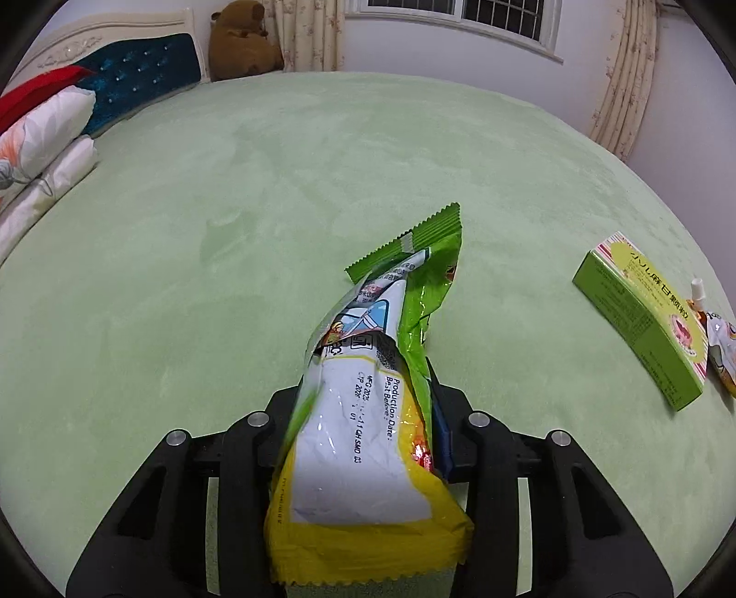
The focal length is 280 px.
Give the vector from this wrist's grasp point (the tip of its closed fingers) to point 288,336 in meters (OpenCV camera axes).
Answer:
(-0.039, -0.017, 0.001)

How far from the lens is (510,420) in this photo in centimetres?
10.7

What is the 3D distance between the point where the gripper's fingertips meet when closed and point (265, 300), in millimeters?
68

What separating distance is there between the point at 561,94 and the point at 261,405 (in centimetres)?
235.9

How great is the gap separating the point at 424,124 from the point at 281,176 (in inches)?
11.12

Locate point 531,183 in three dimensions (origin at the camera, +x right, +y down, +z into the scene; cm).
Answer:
(19.0, -13.7, 27.6)

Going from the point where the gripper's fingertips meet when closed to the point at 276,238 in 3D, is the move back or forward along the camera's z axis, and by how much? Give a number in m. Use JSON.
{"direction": "forward", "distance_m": 0.050}

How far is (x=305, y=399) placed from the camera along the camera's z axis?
0.254 ft

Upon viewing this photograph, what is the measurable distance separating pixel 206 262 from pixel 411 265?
0.452ft

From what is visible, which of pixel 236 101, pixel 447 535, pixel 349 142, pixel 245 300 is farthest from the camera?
pixel 236 101

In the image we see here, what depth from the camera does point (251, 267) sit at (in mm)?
162

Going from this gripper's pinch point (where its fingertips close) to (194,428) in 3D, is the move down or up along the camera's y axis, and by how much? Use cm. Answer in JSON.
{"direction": "down", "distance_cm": 2.2}

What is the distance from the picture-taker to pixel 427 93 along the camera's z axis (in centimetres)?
63.9

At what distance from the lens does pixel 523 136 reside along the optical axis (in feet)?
1.413

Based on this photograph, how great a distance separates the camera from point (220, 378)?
0.376 feet

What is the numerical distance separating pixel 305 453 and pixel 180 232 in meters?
0.207

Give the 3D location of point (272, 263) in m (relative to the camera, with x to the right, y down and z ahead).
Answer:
(-0.060, -0.022, 0.164)

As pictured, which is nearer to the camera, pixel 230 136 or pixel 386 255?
pixel 386 255

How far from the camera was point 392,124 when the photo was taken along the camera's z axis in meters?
0.376

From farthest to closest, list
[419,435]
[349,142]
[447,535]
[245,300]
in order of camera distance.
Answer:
[349,142] → [245,300] → [419,435] → [447,535]

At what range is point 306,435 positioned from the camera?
0.066 m

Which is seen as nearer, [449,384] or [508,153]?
[449,384]

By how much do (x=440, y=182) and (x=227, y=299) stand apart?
20.9 cm

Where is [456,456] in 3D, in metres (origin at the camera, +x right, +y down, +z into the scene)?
(0.023, 0.042, 0.065)

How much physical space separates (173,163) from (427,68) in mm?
1912

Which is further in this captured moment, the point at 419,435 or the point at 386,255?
the point at 386,255

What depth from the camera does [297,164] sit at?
262mm
